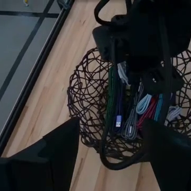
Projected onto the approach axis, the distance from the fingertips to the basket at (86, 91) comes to 15.4 in.
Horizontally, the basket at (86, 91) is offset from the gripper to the left.
